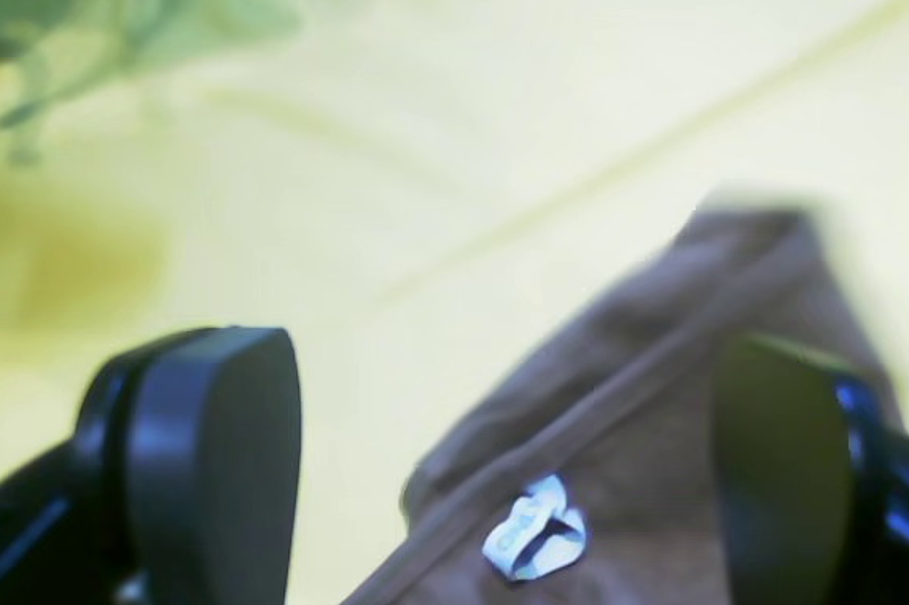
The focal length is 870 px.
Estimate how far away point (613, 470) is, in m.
0.26
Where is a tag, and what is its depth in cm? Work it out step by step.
Position in the image: (537, 540)
Edges: (492, 563), (575, 508)
Span in the image = √((575 - 492)² + (563 - 508)²) = 100 px
Actual span ≈ 2.9 cm
Distance from the camera = focal length × actual span / span in the image = 870 × 2.9 / 100 = 25.2 cm
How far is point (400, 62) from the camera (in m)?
0.33
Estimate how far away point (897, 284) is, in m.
0.27
